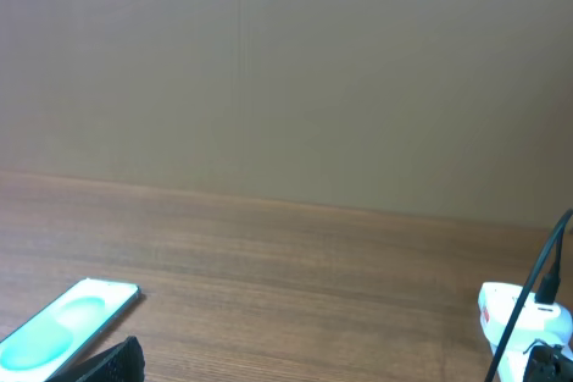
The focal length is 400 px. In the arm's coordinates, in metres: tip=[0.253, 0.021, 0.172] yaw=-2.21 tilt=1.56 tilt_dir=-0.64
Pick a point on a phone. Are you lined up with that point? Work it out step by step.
Phone: pixel (44, 343)
Going straight down, the gripper lands: below the image
Error right in the image: about -0.233 m
Error up in the image: about 0.177 m
Image right, in the arm's axes = (cos(yaw), sin(yaw)) = (cos(-2.21), sin(-2.21)) = (-0.597, -0.803)
Image up, in the arm's axes = (-sin(yaw), cos(yaw)) = (0.803, -0.597)
Move = error right * image right + error up * image up = -0.233 * (-0.597, -0.803) + 0.177 * (0.803, -0.597) = (0.281, 0.081) m
New position = tip + move = (0.253, 0.021) + (0.281, 0.081) = (0.534, 0.102) m
Distance to move = sqrt(0.281^2 + 0.081^2) = 0.292 m
Lined up (within 0.02 m)? 0.292 >= 0.02, so no
